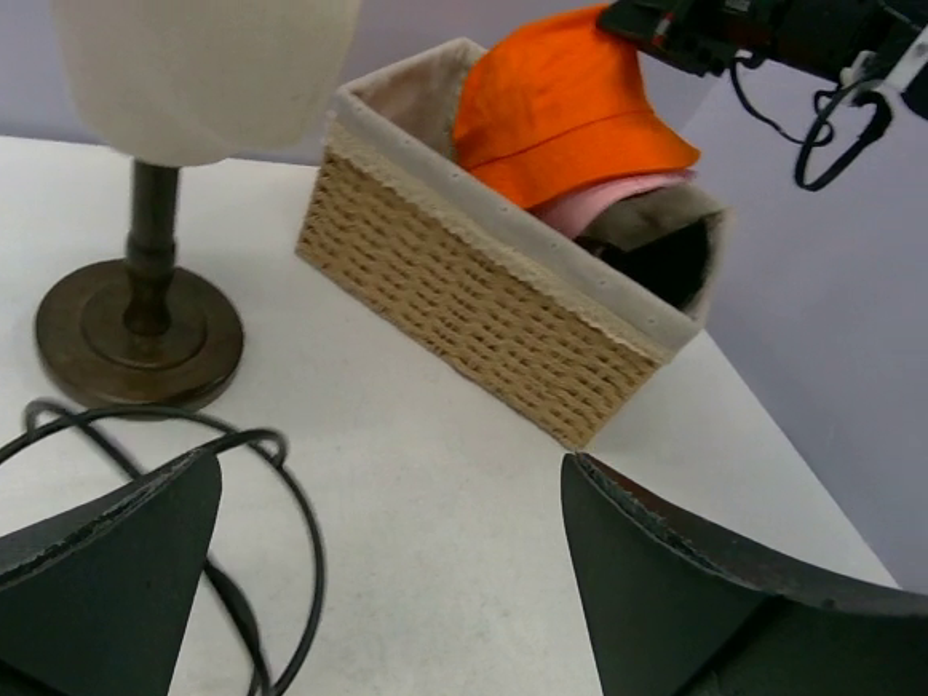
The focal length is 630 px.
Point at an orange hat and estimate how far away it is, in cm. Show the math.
Pixel: (556, 118)
Opposite edges: (453, 134), (642, 86)
Apparent size = sqrt((642 - 453)**2 + (134 - 86)**2) = 195 px
Physical size ~ 17.1 cm
Distance = focal length * physical size / apparent size = 630 * 17.1 / 195 = 55.2 cm
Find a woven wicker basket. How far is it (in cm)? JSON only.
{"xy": [529, 315], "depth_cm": 54.0}
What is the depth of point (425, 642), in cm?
44.0
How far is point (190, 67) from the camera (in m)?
0.27
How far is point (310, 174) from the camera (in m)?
0.73
